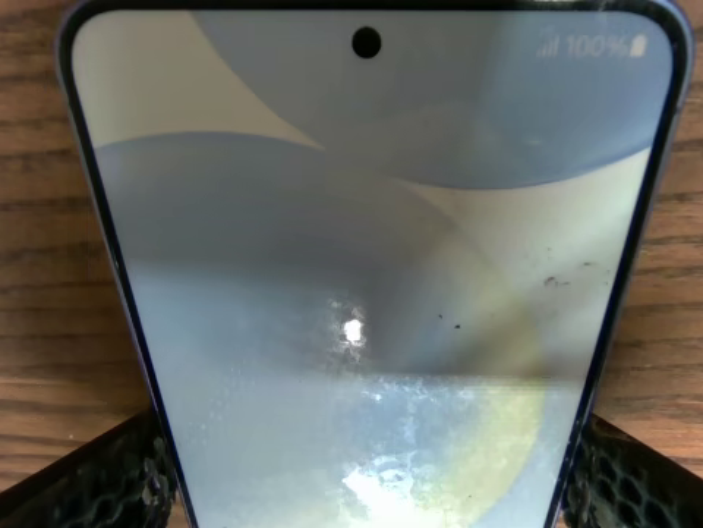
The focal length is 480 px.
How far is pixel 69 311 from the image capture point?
0.280 feet

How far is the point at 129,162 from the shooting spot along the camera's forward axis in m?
0.062

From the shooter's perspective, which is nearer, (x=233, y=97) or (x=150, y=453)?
(x=233, y=97)

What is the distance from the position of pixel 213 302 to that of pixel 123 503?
4.1 centimetres

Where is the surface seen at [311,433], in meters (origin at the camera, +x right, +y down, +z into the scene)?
(-0.007, 0.029, 0.082)

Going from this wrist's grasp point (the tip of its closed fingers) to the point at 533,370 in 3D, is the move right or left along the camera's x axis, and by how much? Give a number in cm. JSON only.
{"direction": "right", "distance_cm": 2.5}

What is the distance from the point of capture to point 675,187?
69 mm

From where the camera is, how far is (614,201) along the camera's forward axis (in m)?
0.060

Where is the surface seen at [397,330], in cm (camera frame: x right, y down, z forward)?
(0.7, 1.0, 7.1)

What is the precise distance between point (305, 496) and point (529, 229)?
0.065m

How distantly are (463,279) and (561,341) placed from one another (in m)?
0.019

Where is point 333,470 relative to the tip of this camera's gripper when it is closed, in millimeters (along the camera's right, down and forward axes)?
(-7, 3, -9)

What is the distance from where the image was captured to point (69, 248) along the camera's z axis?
79 mm

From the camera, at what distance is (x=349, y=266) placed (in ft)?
0.218

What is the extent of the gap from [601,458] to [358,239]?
0.058 metres

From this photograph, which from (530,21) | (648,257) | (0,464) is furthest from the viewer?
(0,464)

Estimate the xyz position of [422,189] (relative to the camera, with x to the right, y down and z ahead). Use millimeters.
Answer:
(9, -9, 61)

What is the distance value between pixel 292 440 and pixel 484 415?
3.3 centimetres

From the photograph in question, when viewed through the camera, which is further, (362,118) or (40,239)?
(40,239)

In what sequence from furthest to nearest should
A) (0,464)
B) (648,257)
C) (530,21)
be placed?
(0,464), (648,257), (530,21)

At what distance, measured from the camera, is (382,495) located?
0.089 m

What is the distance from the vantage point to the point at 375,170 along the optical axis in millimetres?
60

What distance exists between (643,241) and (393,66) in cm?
4.9

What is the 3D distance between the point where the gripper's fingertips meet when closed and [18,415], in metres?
0.071

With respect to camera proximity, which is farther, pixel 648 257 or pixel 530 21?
pixel 648 257

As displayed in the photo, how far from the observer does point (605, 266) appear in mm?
64
